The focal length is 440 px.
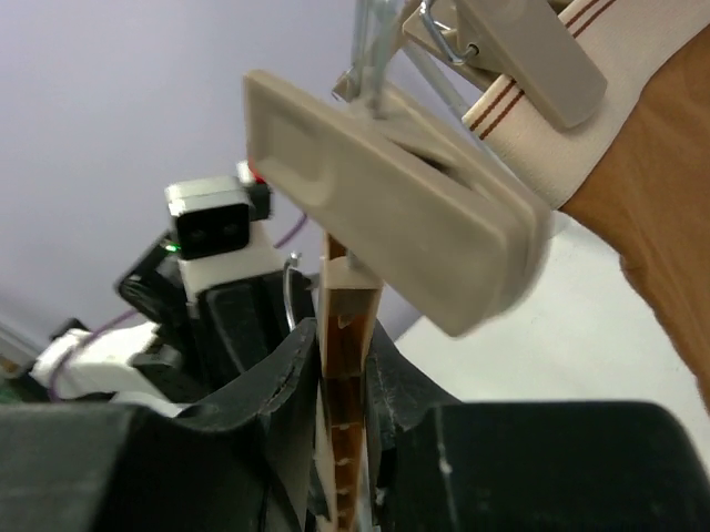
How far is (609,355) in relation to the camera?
452 millimetres

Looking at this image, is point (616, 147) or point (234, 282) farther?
point (234, 282)

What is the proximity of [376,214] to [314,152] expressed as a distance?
2.0 centimetres

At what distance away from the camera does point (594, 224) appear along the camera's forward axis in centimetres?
11.5

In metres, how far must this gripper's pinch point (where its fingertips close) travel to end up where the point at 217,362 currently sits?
0.132

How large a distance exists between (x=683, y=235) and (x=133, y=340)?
38.6cm

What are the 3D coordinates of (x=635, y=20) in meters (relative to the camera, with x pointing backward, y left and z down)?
(-0.127, -0.082, -0.073)

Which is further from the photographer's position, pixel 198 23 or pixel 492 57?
pixel 198 23

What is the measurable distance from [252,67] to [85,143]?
27.1 cm

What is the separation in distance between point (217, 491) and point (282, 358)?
0.052m

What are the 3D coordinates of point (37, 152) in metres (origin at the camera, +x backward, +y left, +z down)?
(-0.634, 0.468, -0.171)

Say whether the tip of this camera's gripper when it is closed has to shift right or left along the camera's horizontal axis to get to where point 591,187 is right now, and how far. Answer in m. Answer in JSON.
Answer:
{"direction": "right", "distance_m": 0.068}

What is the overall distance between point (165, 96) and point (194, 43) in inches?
3.41

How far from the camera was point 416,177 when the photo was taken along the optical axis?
8.4 centimetres

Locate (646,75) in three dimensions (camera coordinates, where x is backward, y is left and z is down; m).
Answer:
(-0.132, -0.088, -0.059)

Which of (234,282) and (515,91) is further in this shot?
(234,282)

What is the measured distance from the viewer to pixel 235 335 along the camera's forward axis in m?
0.240

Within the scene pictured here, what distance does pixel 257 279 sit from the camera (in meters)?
0.259

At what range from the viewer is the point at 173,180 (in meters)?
0.676

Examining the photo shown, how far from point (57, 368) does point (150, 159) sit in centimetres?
34.6

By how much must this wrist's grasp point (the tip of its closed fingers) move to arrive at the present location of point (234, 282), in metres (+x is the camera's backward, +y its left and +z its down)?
(-0.106, 0.066, -0.012)

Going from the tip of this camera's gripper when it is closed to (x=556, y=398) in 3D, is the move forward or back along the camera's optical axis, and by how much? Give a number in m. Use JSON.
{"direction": "forward", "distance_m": 0.313}

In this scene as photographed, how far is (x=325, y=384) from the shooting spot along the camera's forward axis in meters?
0.129

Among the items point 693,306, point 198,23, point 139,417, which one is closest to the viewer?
point 139,417

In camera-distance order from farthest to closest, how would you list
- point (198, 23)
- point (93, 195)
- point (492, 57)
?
point (93, 195) → point (198, 23) → point (492, 57)

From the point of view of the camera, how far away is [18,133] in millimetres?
621

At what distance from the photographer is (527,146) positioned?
0.370ft
